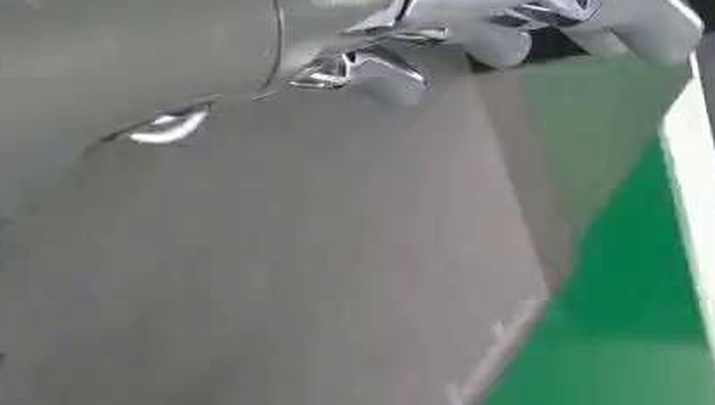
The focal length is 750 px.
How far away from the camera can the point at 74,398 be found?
21.1 centimetres

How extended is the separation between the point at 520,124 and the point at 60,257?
0.247 meters

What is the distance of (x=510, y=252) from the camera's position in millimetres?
379

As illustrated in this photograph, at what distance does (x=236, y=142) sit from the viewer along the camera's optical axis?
26.0 centimetres

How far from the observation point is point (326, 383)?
28.2cm

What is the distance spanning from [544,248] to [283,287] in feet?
0.607

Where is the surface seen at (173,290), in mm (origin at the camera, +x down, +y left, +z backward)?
(27, 53, -237)

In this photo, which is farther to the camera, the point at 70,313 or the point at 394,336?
the point at 394,336

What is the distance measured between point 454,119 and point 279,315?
0.133m

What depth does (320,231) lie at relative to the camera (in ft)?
0.933

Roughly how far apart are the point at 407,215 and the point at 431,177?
24 millimetres

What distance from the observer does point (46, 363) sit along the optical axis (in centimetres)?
20.7

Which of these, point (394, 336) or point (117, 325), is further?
point (394, 336)

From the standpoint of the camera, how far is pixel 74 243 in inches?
8.50

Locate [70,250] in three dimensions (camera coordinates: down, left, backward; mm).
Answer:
(13, 73, -215)

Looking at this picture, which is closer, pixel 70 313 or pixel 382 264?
pixel 70 313

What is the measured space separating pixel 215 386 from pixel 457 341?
0.441 ft

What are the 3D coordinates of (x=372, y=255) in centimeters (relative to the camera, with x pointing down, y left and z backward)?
(2.2, -0.7, -30.5)

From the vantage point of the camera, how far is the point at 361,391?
296 mm

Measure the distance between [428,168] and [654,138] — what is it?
0.348m

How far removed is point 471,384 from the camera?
35.2 centimetres
